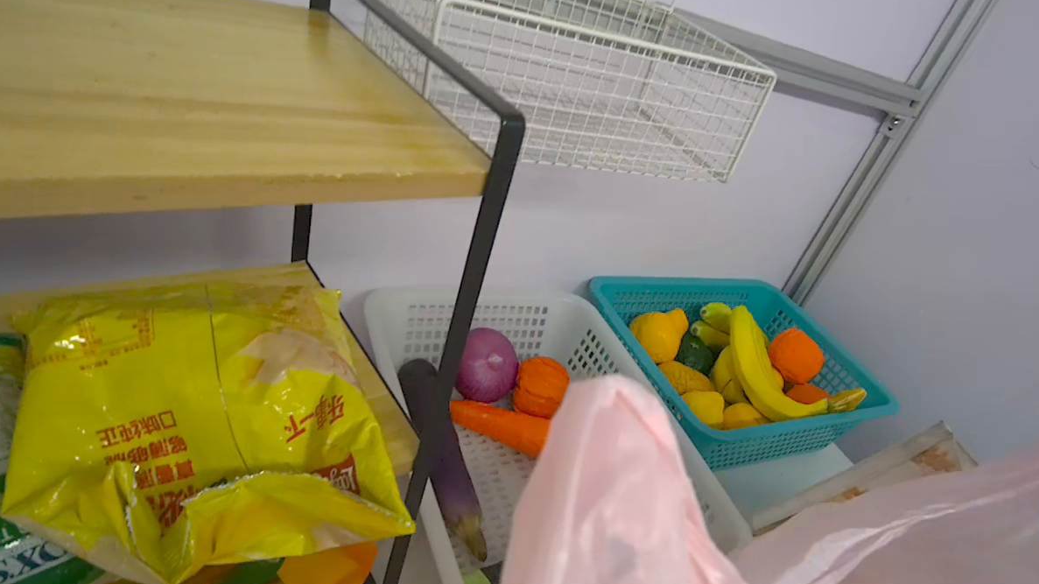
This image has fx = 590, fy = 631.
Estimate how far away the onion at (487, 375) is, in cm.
58.2
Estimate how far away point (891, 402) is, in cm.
74.1
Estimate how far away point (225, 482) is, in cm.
24.0
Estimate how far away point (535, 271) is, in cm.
69.3
